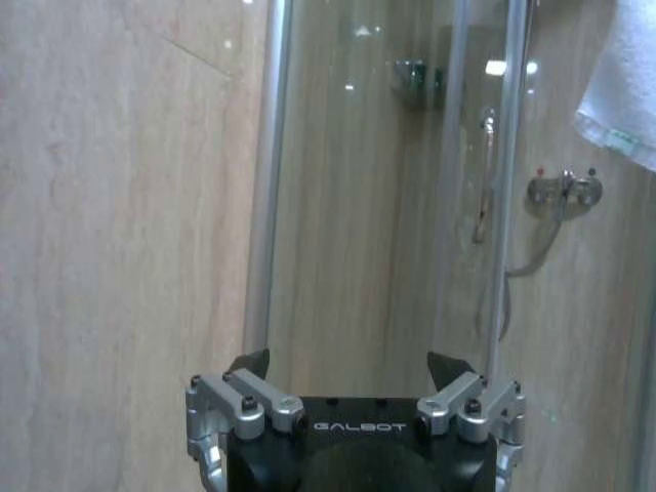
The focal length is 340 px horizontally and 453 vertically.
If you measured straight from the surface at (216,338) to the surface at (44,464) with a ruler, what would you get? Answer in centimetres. The surface at (216,338) and the surface at (44,464) sit about 27.8 cm from each other.
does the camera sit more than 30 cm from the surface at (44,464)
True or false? true
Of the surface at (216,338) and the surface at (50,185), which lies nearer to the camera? Depth-wise, of the surface at (216,338) and the surface at (50,185), the nearer is the surface at (50,185).
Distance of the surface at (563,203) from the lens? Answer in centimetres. Looking through the camera, the surface at (563,203) is about 110.1 cm away.
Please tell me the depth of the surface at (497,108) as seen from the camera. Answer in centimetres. The camera is separated from the surface at (497,108) by 51.3 cm.
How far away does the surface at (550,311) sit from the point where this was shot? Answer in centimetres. Looking through the camera, the surface at (550,311) is about 111.1 cm away.
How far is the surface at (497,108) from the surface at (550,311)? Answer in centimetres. The estimated distance from the surface at (550,311) to the surface at (497,108) is 82.7 cm.
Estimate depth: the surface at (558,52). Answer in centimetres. In this image, the depth of the surface at (558,52) is roughly 113.6 cm.
